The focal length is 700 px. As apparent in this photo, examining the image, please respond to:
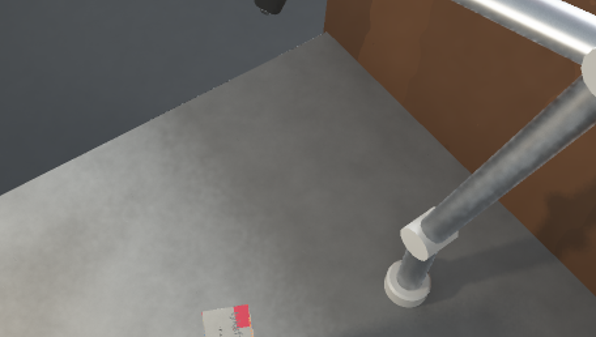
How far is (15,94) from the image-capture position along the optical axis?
2.16 m

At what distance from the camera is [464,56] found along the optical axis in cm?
116.3

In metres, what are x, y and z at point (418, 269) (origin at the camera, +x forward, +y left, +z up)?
(1.077, -0.179, -0.150)

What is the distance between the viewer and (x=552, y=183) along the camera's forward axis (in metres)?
1.14

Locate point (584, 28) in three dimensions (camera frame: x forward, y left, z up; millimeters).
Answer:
(605, -241, 119)

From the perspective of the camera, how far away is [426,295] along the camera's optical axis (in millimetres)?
1150

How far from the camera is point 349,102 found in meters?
1.39

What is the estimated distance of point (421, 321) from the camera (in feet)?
3.78

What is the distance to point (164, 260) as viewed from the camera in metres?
1.18

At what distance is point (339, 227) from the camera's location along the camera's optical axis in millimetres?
1235

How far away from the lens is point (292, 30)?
2.37m

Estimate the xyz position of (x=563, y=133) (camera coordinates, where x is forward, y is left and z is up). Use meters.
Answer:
(0.680, -0.249, 0.033)
